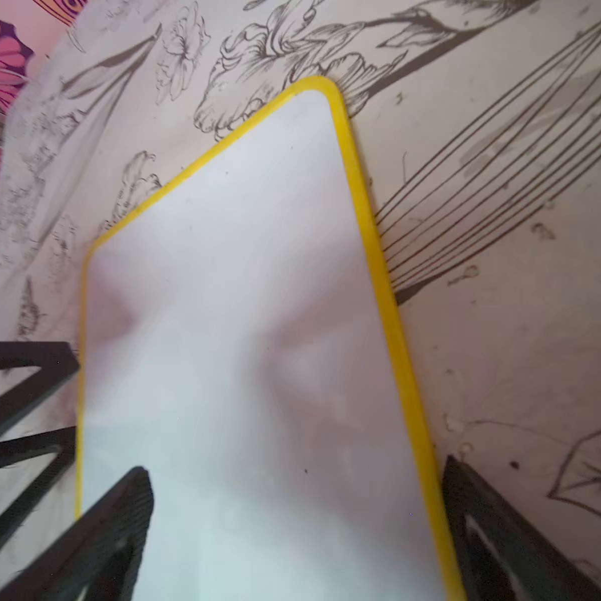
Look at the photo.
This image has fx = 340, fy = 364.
<question>Approach-axis distance from fingertips to the yellow strip, please. (in cm)</question>
<answer>11.1</answer>
<question>lateral/vertical alignment correction for the yellow strip
(in cm) Positive means left and up.</question>
<answer>-0.9, +9.9</answer>
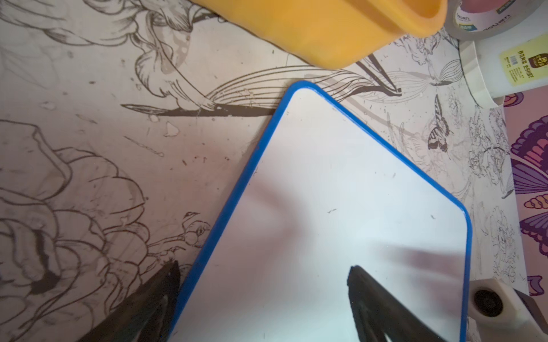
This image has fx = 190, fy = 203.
<question>Approach-axis distance from fingertips to the whiteboard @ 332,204, please. (in cm)</question>
<answer>5.6</answer>
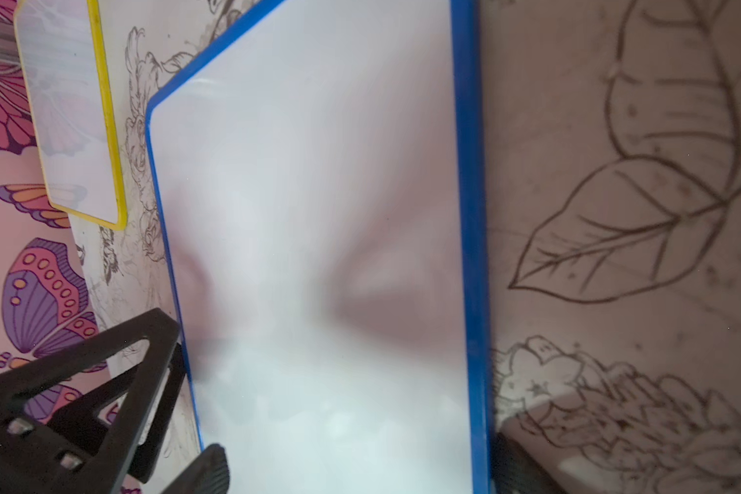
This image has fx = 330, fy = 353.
<question>Approach-axis distance from fingertips to the yellow-rimmed whiteboard @ 58,26, please. (in cm)</question>
<answer>29.5</answer>
